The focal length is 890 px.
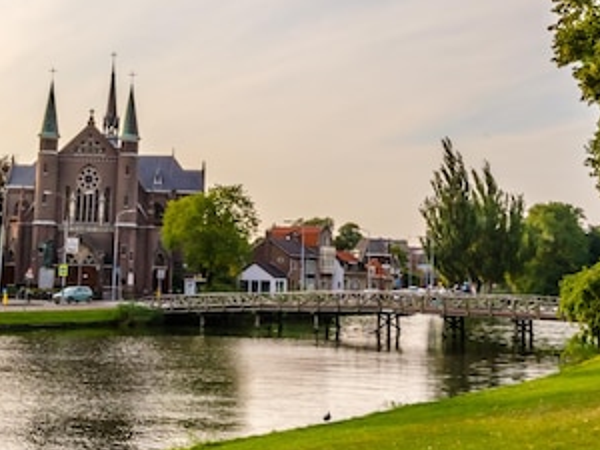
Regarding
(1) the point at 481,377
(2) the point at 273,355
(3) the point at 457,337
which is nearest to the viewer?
(1) the point at 481,377

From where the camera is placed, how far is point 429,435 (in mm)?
14737

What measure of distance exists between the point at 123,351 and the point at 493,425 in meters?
31.3

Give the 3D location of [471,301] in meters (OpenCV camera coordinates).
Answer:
(11.08, 4.93, 59.00)

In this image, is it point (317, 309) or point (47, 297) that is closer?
point (317, 309)

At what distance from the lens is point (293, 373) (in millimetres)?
38163

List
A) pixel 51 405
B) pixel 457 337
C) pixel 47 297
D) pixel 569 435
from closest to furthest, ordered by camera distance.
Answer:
pixel 569 435
pixel 51 405
pixel 457 337
pixel 47 297

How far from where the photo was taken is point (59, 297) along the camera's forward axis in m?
74.1

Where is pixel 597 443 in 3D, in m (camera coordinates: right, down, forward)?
(3.86, 2.84, 11.96)

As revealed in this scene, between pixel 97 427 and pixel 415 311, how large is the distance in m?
39.9

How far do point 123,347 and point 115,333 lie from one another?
10093 mm

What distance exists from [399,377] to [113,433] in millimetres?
19240

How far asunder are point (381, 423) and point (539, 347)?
4236 centimetres

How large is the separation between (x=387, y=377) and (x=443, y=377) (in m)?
2.42

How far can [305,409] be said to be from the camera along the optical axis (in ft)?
89.5

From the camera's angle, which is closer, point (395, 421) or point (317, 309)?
point (395, 421)

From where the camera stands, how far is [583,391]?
20.6 metres

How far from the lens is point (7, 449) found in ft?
64.5

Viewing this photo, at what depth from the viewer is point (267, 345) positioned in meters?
54.9

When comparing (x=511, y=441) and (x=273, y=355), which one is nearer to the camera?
(x=511, y=441)

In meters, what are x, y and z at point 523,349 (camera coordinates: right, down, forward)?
(13.49, 7.51, 55.29)

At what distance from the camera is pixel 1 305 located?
65.8m

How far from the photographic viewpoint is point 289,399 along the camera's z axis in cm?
2954
